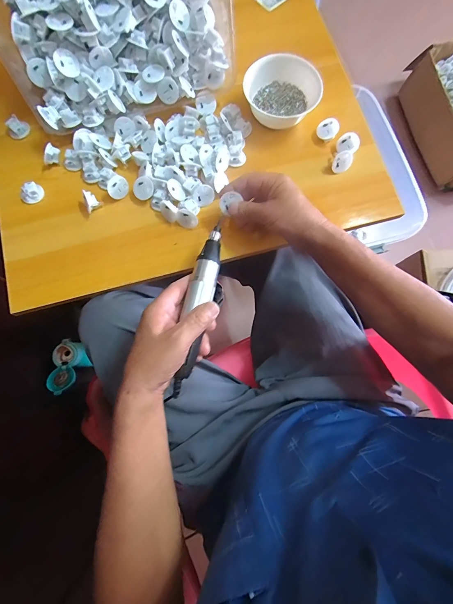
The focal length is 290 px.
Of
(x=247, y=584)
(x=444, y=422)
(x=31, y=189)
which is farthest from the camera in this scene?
(x=31, y=189)

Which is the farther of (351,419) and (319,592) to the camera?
(351,419)

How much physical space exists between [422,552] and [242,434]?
280mm

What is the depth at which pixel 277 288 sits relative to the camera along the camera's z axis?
1.641 feet

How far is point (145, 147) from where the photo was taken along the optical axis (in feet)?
1.470

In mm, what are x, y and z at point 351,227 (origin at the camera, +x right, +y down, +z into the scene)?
(203, -120, 468)

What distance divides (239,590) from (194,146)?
512 millimetres

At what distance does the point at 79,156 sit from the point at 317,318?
17.76 inches

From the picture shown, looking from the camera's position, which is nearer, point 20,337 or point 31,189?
point 31,189

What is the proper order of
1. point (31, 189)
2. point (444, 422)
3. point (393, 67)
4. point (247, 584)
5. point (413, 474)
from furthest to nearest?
point (393, 67) → point (31, 189) → point (444, 422) → point (413, 474) → point (247, 584)

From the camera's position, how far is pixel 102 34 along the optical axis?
38.6 centimetres

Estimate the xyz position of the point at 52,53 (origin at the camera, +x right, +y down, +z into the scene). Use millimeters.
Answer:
(-234, -335, 389)

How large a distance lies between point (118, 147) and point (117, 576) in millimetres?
517

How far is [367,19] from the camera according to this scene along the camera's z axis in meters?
1.598

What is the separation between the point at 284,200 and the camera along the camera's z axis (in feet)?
1.171

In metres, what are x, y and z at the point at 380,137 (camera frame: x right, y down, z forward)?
(0.390, -0.415, 0.729)

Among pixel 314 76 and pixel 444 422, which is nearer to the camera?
pixel 444 422

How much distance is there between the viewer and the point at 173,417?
407mm

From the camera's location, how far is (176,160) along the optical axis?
0.432 meters

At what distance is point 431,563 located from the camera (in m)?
0.171

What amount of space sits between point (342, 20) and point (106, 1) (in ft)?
6.474

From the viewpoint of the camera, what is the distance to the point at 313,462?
310 millimetres

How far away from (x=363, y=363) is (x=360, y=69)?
218.9 centimetres
